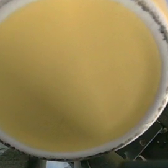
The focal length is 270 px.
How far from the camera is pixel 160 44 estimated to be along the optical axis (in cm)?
6.6

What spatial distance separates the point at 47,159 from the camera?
8.2 centimetres

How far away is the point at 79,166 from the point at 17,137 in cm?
2.1

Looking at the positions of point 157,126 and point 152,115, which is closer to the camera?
point 152,115

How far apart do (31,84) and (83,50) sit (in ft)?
0.050

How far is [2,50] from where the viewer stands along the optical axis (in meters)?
0.060

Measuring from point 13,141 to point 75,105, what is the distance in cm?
2.2

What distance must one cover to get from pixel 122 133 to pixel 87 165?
14mm

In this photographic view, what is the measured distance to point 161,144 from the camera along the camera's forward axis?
0.251 meters

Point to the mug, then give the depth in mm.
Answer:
(68, 56), 63 mm

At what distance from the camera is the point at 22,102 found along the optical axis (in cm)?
6.8

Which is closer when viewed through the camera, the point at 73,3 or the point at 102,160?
the point at 73,3

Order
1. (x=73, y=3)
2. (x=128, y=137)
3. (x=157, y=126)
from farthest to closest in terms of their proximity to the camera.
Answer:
(x=157, y=126) → (x=128, y=137) → (x=73, y=3)

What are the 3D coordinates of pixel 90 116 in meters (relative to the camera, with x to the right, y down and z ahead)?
(0.002, 0.009, 0.073)

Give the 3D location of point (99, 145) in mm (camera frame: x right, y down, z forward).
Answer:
(4, 18, 80)

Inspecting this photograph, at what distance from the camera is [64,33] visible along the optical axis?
61 mm

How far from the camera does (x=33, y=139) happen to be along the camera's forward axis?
7.5 cm

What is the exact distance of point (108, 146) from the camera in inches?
3.17
